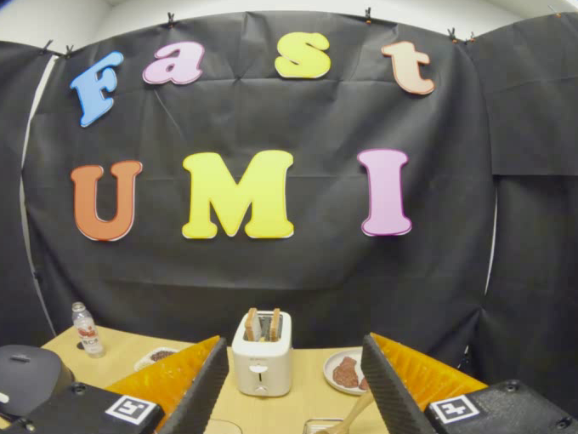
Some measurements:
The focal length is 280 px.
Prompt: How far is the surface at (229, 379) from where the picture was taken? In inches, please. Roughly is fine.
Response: About 21 inches.

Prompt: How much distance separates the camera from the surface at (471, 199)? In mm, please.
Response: About 795 millimetres.

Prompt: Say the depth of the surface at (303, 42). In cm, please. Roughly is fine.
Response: About 81 centimetres.

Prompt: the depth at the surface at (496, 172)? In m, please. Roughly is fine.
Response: About 0.77 metres.

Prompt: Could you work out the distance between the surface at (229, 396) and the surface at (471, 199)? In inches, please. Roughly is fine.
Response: About 39 inches.

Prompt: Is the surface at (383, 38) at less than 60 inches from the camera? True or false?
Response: True.

